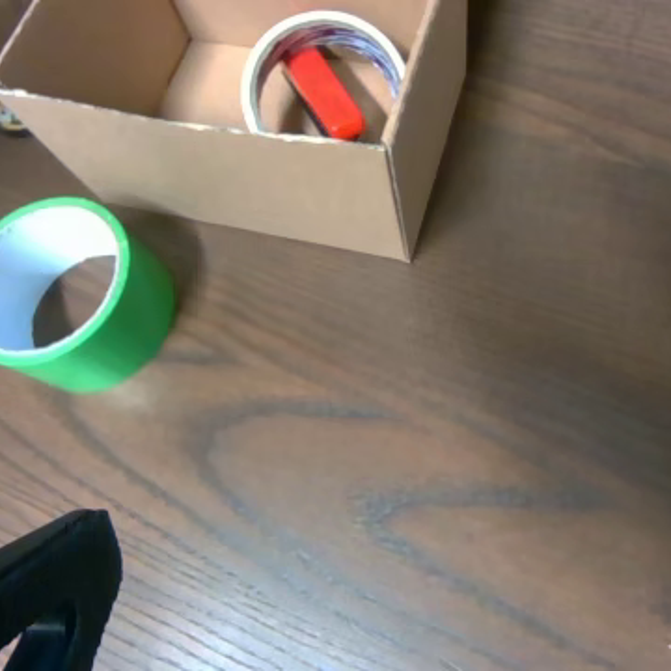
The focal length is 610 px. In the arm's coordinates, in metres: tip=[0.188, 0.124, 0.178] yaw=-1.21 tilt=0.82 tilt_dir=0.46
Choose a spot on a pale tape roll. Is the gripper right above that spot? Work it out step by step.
Pale tape roll: at (362, 40)
Spot straight below the gripper: (445, 572)
Error right in the image ≈ -0.037 m
Error up in the image ≈ 0.272 m
Image right, in the arm's axes = (cos(yaw), sin(yaw)) = (cos(-1.21), sin(-1.21)) = (0.353, -0.936)
Image up, in the arm's axes = (-sin(yaw), cos(yaw)) = (0.936, 0.353)
Move = error right · image right + error up · image up = -0.037 · (0.353, -0.936) + 0.272 · (0.936, 0.353) = (0.242, 0.131) m
Target = tip + move = (0.188, 0.124) + (0.242, 0.131) = (0.430, 0.255) m
Distance to move = √(0.242² + 0.131²) = 0.275 m
Lined up (within 0.02 m)? 0.275 ≥ 0.02, so no
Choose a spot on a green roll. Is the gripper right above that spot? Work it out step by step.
Green roll: at (60, 232)
Spot straight below the gripper: (445, 572)
Error right in the image ≈ -0.198 m
Error up in the image ≈ 0.166 m
Image right, in the arm's axes = (cos(yaw), sin(yaw)) = (cos(-1.21), sin(-1.21)) = (0.353, -0.936)
Image up, in the arm's axes = (-sin(yaw), cos(yaw)) = (0.936, 0.353)
Move = error right · image right + error up · image up = -0.198 · (0.353, -0.936) + 0.166 · (0.936, 0.353) = (0.085, 0.244) m
Target = tip + move = (0.188, 0.124) + (0.085, 0.244) = (0.273, 0.368) m
Distance to move = √(0.085² + 0.244²) = 0.258 m
Lined up (within 0.02 m)? 0.258 ≥ 0.02, so no
